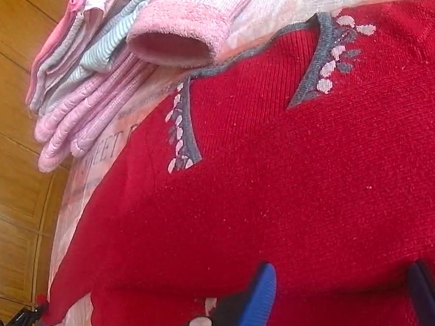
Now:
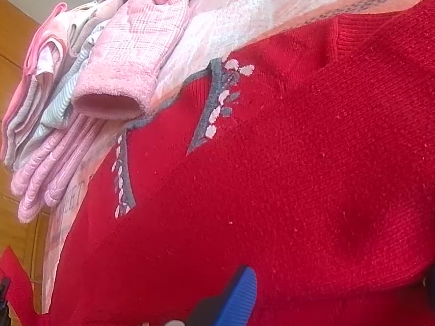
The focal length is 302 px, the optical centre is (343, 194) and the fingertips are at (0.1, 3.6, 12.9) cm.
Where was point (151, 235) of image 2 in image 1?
[236, 193]
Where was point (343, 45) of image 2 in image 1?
out of view
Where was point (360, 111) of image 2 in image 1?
out of view
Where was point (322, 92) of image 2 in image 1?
out of view
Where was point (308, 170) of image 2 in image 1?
out of view
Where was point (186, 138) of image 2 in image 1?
[285, 90]
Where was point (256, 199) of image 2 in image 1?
[405, 164]
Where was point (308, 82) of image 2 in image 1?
out of view
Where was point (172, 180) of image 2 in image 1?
[270, 133]
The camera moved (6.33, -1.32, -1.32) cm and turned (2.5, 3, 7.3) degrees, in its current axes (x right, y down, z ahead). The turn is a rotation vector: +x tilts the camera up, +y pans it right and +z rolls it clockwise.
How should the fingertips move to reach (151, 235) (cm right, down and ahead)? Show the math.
Same point in image 1: (236, 193)
Lens distortion: too large to triangulate
Estimated depth ≈ 17.8 cm
Right of the camera ≈ -13.4 cm
Down from the camera ≈ 2.8 cm
From the fingertips = (right, down, depth) - fingertips = (-13.4, 2.8, 17.8) - (0.1, 3.6, 12.9) = (-13.5, -0.8, 4.9) cm
Would the fingertips close on that exact spot? no
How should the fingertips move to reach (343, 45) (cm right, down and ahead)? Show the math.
Same point in image 1: out of view, so can't triangulate
Estimated depth ≈ 16.7 cm
Right of the camera ≈ 0.0 cm
Down from the camera ≈ -9.0 cm
From the fingertips = (right, down, depth) - fingertips = (0.0, -9.0, 16.7) - (0.1, 3.6, 12.9) = (-0.1, -12.6, 3.8) cm
Would the fingertips close on that exact spot? no
